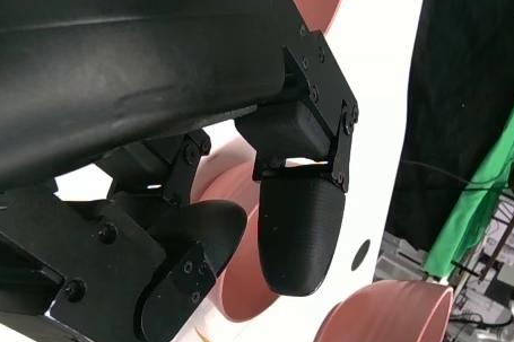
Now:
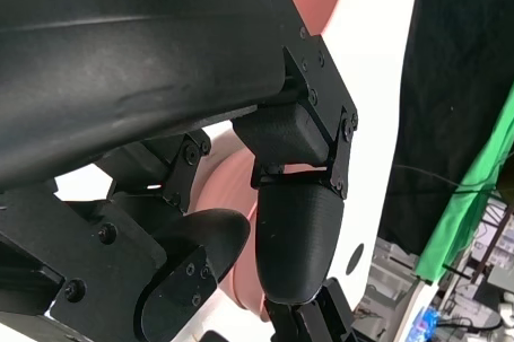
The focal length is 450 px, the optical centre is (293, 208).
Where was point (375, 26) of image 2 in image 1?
[382, 25]
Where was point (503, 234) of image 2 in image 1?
[513, 232]
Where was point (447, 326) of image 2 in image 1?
[457, 322]
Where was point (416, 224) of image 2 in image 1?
[425, 220]
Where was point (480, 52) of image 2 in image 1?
[493, 49]
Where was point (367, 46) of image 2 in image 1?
[373, 46]
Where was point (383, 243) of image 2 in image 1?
[392, 238]
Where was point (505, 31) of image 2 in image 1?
out of view
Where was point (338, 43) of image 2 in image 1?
[342, 43]
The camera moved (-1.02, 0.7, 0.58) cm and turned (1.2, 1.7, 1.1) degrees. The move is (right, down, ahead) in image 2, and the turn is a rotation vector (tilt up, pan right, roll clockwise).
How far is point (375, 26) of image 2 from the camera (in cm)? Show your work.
Same point in image 1: (382, 25)
Lens distortion: small
With the camera's turn undone = (382, 25) rotated by (-1.2, -1.7, -1.1) degrees = (364, 35)
Parallax in x = 364 - 375 = -11 px
Pixels from centre = 364 - 293 = 71 px
Depth = (focal length · move right - pixels from centre · move ahead) / parallax = (450 · (-1.02) - 71 · 0.58) / (-11) = (-459 - 41.18) / (-11) = -500.18 / (-11) = 45.5 cm
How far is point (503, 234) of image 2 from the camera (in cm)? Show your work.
Same point in image 1: (513, 232)
Lens distortion: small
With the camera's turn undone = (513, 232) rotated by (-1.2, -1.7, -1.1) degrees = (497, 237)
Parallax in x = 497 - 503 = -6 px, too small to triangulate
Depth ≈ 107.1 cm
